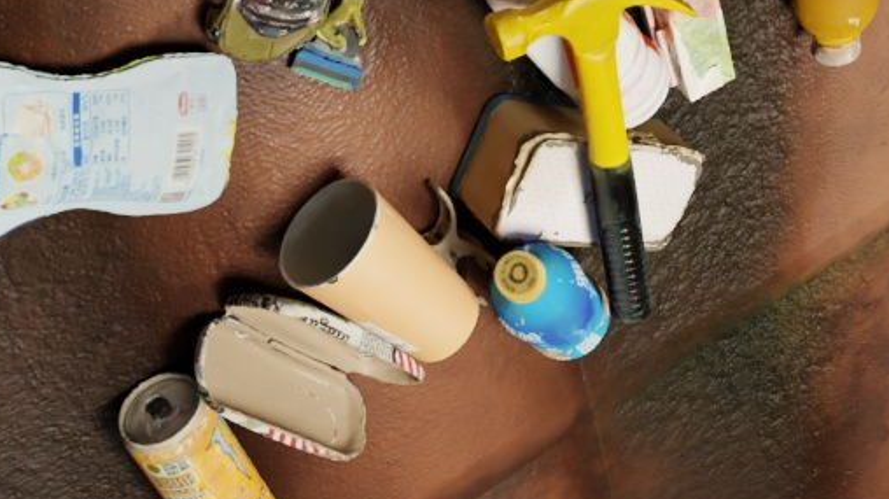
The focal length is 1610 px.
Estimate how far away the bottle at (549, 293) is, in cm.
107.6
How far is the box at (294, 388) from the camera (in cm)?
103.8
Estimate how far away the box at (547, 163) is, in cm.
110.7
